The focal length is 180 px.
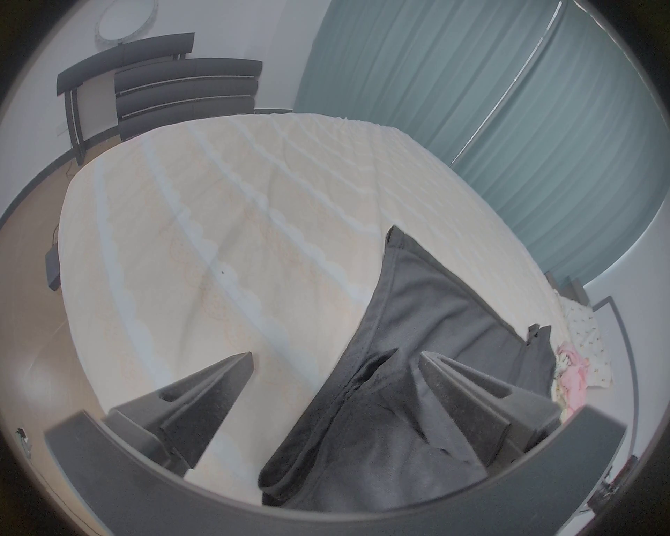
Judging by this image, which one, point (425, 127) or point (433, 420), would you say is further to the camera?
point (425, 127)

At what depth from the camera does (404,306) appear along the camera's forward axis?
17.2 cm

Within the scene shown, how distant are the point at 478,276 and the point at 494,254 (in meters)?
0.222

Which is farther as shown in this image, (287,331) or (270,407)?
(287,331)

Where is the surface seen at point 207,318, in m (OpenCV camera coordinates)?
(-0.087, 0.034, 0.107)

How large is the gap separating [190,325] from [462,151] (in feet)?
5.374

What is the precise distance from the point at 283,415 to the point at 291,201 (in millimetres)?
203

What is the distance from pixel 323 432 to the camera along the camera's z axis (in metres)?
0.091

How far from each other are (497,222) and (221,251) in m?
1.104

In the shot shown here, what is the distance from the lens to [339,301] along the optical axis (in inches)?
6.06

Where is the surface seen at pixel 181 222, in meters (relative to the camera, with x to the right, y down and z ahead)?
(-0.140, -0.042, 0.133)

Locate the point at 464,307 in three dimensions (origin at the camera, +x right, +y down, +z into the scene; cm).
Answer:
(17.6, 5.3, 20.9)

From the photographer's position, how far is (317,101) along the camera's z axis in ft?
4.797

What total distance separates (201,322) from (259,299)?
45mm

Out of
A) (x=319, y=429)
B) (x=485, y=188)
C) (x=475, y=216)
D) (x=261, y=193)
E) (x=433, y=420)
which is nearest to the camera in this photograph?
(x=319, y=429)

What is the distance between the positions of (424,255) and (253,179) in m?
0.237

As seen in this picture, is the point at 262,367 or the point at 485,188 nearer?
the point at 262,367

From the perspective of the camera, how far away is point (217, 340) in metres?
0.103

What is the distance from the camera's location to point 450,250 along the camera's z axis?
28.5 centimetres

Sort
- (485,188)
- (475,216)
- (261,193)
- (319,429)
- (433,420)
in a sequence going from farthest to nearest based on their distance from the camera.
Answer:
(485,188)
(475,216)
(261,193)
(433,420)
(319,429)

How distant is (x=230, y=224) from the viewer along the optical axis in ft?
0.501

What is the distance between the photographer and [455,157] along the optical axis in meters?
1.066

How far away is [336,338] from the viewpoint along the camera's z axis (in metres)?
0.135
